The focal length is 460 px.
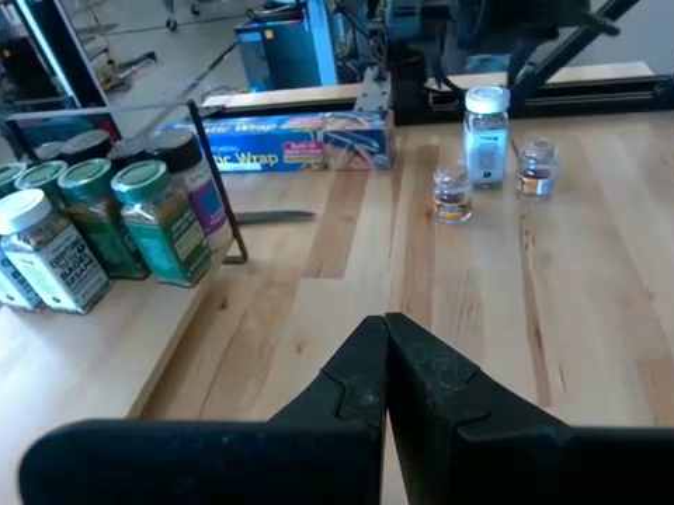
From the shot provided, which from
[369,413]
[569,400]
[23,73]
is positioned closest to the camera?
[369,413]

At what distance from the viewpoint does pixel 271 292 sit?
0.453 m

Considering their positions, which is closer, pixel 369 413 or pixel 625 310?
pixel 369 413

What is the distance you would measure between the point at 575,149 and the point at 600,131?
58mm

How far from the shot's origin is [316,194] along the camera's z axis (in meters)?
0.576

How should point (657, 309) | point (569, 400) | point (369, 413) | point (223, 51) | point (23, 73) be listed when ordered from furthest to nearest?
point (223, 51) > point (23, 73) > point (657, 309) > point (569, 400) > point (369, 413)

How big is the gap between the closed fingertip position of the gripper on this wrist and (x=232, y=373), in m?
0.302

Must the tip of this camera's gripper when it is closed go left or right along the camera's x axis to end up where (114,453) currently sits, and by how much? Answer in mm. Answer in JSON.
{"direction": "left", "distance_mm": 27}

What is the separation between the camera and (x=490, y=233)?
46.8cm

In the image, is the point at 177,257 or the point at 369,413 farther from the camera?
the point at 177,257

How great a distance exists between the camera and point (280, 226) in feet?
1.753

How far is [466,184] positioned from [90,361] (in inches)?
14.95

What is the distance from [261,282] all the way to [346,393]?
407 mm

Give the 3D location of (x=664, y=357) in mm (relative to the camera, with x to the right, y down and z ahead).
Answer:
(243, 78, 333)

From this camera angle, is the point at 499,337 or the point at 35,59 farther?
the point at 35,59

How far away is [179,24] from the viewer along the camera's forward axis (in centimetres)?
474.6

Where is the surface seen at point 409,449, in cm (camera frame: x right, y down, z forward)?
(1.3, 3.6, 8.2)

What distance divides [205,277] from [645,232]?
0.420m

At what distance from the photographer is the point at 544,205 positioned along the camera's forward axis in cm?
48.8

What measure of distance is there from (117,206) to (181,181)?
57 mm

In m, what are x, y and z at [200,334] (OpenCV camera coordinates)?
(-0.128, 0.077, 0.424)

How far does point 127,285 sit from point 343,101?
1.537 ft

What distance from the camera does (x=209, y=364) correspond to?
1.293ft

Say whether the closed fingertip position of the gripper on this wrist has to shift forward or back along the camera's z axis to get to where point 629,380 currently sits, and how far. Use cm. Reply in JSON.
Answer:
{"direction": "forward", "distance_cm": 21.4}

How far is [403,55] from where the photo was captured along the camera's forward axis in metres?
0.627

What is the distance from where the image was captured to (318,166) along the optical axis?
2.003ft

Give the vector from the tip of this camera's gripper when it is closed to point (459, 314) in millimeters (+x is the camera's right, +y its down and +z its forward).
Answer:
(96, 34, 285)
